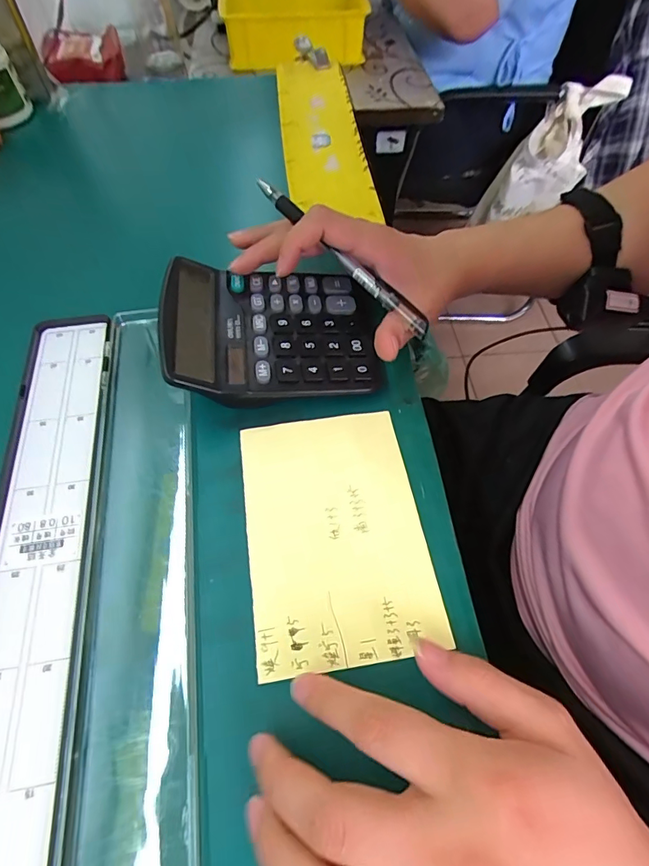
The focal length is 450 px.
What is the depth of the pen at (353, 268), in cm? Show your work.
Edge pixels: (259, 180), (426, 332)
True span across the line of sight ~ 15.3 cm
Apparent span = sqrt((426 - 259)**2 + (332 - 180)**2) = 226 px
Depth = focal length * true span / apparent span = 450 * 15.3 / 226 = 30.5 cm
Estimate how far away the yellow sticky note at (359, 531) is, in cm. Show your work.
Edge pixels: (317, 418), (361, 667)
True span across the line of sight ~ 15.0 cm
Apparent span = sqrt((361 - 317)**2 + (667 - 418)**2) = 253 px
Depth = focal length * true span / apparent span = 450 * 15.0 / 253 = 26.7 cm
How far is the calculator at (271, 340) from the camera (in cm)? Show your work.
Edge pixels: (158, 336), (379, 360)
True span across the line of sight ~ 15.5 cm
Apparent span = sqrt((379 - 158)**2 + (360 - 336)**2) = 222 px
Depth = focal length * true span / apparent span = 450 * 15.5 / 222 = 31.4 cm
